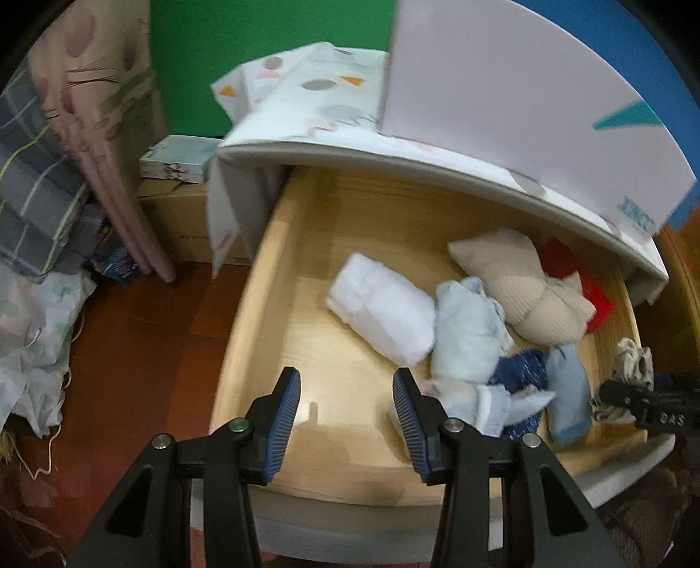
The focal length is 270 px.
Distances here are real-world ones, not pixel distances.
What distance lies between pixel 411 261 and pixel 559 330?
169 mm

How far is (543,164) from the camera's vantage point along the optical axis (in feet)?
0.428

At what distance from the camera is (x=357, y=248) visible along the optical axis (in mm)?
273

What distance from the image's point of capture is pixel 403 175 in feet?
0.464

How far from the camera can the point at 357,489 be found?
11.4 cm

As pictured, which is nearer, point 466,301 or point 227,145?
point 227,145

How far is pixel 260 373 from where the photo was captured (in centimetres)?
16.7

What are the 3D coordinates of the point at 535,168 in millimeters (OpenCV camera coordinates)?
(133, -92, 136)

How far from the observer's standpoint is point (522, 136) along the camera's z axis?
0.119 metres

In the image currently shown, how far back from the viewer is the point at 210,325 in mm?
547

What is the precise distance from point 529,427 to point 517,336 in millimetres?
97

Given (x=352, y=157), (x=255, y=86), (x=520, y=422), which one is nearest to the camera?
(x=352, y=157)

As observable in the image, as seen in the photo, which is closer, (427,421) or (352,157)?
(427,421)

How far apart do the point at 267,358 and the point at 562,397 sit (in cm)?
26.4

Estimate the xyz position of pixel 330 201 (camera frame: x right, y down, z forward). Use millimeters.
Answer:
(-17, -116, 298)

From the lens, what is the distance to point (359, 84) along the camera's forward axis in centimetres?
19.0

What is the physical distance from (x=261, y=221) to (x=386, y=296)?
11.6 centimetres

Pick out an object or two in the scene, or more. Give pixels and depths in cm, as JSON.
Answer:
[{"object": "cardboard box", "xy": [174, 218], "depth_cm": 46.6}, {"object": "wooden drawer", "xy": [262, 284], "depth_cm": 16.6}, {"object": "white roll", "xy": [380, 315], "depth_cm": 19.8}, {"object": "red-brown floor", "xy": [131, 349], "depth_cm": 49.8}]
